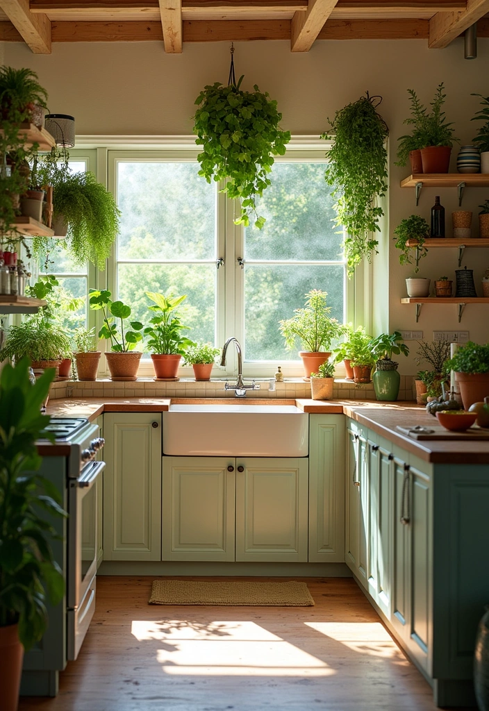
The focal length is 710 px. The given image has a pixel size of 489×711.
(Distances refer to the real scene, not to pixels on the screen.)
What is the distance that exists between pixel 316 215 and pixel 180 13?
1.43 meters

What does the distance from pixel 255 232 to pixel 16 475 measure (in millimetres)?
2730

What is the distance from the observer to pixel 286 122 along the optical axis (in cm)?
434

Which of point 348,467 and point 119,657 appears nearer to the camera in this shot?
point 119,657

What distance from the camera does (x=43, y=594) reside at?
2.44 m

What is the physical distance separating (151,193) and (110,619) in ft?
8.45

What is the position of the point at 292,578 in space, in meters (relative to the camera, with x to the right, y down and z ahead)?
(0.27, 1.23, 3.93)

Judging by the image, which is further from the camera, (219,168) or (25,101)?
(219,168)

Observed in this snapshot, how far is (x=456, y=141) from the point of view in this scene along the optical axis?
421 centimetres

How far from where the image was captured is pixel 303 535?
3.88m

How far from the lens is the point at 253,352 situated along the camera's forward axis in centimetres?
458

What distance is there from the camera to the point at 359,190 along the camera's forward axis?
412cm

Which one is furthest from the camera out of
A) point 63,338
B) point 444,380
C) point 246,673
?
point 63,338

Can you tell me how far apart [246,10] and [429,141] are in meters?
1.26

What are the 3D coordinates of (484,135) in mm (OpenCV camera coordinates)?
(1382, -1266, 4102)

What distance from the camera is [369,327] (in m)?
4.57

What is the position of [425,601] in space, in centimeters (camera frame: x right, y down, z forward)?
(63, 86, 247)

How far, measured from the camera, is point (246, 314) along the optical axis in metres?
4.58

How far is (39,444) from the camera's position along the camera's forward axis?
8.39 ft

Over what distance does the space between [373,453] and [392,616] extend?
0.70 m

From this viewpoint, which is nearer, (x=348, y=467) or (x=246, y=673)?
(x=246, y=673)

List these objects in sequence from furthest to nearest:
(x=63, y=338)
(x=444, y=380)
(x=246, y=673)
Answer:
(x=63, y=338)
(x=444, y=380)
(x=246, y=673)

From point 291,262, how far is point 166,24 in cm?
156
